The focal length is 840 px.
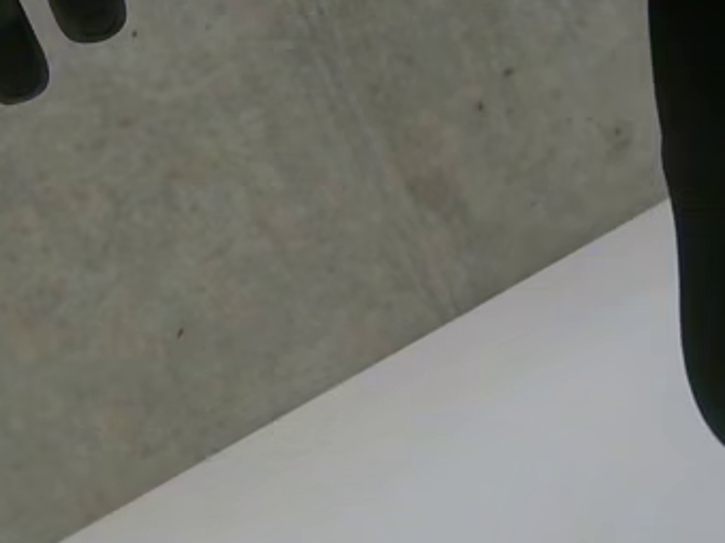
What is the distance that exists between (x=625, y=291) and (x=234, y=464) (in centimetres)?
31.3

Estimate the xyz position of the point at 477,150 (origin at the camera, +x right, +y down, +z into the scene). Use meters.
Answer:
(0.098, -0.103, 0.723)

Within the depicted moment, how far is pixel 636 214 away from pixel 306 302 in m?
0.316

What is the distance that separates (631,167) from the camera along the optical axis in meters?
0.770

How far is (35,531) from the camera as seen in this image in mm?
629

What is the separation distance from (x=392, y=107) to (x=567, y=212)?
186mm

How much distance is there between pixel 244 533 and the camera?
50.9cm

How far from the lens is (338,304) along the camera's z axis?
27.26 inches

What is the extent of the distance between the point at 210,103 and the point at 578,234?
13.41 inches

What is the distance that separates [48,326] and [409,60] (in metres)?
0.357

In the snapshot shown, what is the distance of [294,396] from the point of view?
68.3 centimetres

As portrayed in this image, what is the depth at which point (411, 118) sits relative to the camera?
27.69 inches

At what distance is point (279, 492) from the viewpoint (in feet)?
1.789

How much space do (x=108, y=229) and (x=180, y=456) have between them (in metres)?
0.186

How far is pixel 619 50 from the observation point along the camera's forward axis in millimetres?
759

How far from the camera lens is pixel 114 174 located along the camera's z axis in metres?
0.633

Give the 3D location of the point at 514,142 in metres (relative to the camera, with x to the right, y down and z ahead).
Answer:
(0.131, -0.112, 0.733)

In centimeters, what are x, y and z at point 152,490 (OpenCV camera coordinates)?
(-16.3, 17.1, 64.5)
